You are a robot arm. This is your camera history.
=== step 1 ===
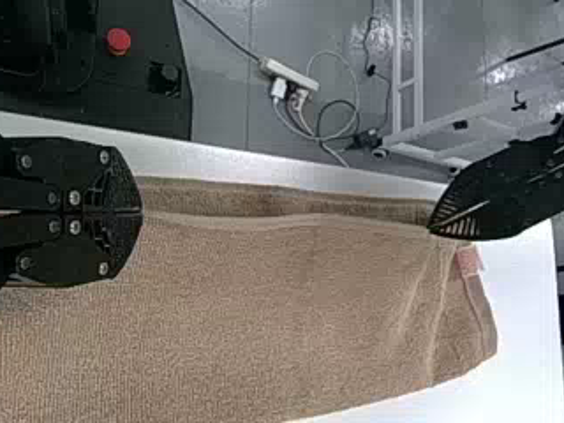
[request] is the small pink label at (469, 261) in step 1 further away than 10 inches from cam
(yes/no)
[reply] yes
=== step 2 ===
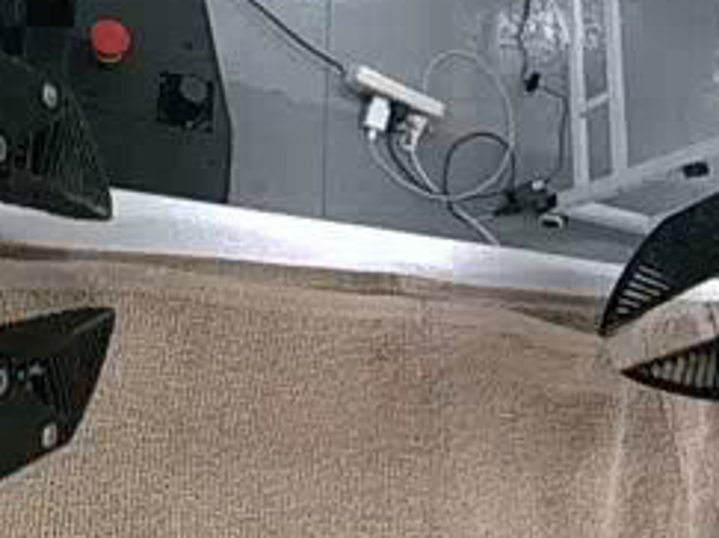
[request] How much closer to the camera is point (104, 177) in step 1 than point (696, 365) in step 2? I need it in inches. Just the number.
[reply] 3.5
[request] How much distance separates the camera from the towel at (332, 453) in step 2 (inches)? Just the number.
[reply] 9.5
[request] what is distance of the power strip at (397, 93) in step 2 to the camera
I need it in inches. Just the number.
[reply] 48.2
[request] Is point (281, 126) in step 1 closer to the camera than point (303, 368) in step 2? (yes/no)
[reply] no
